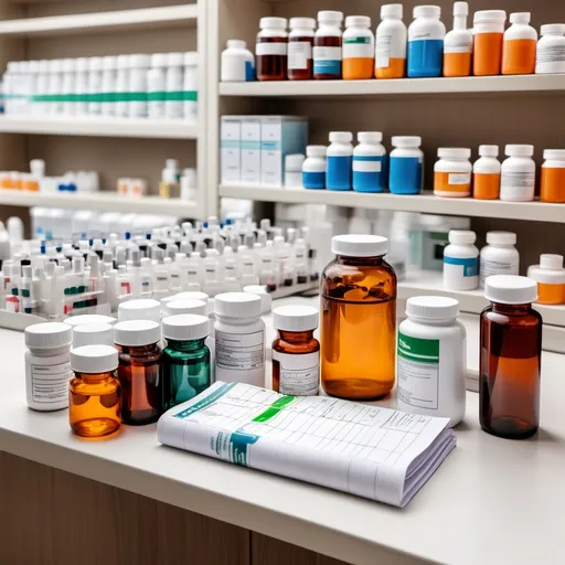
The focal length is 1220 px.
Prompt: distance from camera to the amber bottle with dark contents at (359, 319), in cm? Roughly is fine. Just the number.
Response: 108

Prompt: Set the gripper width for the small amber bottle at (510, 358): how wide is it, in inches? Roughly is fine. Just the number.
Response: 2

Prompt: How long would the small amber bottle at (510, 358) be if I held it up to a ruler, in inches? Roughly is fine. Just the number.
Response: 5

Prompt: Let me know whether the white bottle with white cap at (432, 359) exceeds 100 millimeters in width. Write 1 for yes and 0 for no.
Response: 0

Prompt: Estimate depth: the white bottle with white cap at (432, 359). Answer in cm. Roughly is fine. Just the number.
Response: 101

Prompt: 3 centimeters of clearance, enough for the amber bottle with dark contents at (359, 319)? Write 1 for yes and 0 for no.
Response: 0

